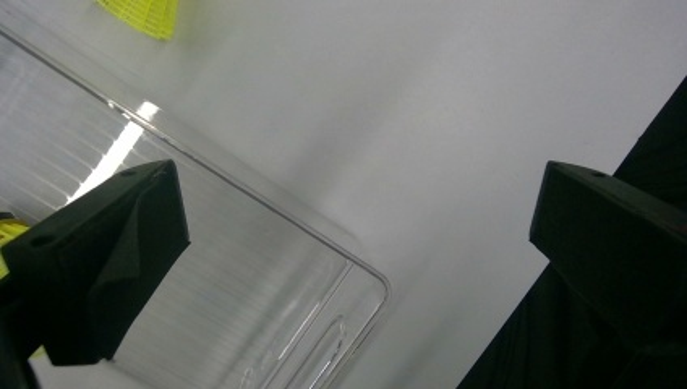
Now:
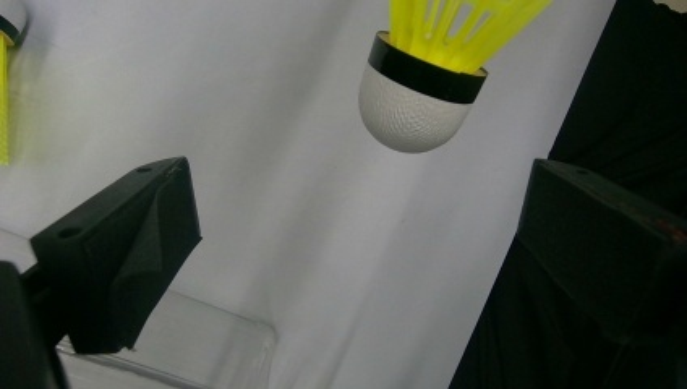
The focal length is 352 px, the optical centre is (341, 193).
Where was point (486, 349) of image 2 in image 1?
[522, 316]
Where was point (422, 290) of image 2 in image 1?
[496, 239]
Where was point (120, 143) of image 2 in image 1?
[263, 42]
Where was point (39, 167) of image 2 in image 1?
[188, 49]
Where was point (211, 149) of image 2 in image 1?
[341, 67]
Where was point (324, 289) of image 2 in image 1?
[412, 218]
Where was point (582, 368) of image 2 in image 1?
[611, 349]
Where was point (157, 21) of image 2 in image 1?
out of view
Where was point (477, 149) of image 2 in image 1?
[575, 120]
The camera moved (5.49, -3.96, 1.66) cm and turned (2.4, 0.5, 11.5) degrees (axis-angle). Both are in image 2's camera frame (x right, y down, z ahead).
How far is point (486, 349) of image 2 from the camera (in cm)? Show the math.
Match in image 1: (522, 316)
Lens distortion: small
With the camera's turn undone = (522, 316) rotated by (-2.4, -0.5, -11.5) degrees = (543, 293)
Disparity in x = 543 − 486 = 57 px
Pixels from centre = 543 − 341 = 202 px
Depth = (focal length × move right − pixels from centre × move ahead) / disparity = (352 × 5.49 − 202 × 1.66) / 57 = (1932.48 − 335.32) / 57 = 1597.16 / 57 = 28.0 cm
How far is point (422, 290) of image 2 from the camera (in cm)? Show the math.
Match in image 1: (496, 239)
Lens distortion: small
With the camera's turn undone = (496, 239) rotated by (-2.4, -0.5, -11.5) degrees = (501, 222)
Disparity in x = 501 − 422 = 79 px
Pixels from centre = 501 − 341 = 160 px
Depth = (focal length × move right − pixels from centre × move ahead) / disparity = (352 × 5.49 − 160 × 1.66) / 79 = (1932.48 − 265.6) / 79 = 1666.88 / 79 = 21.1 cm
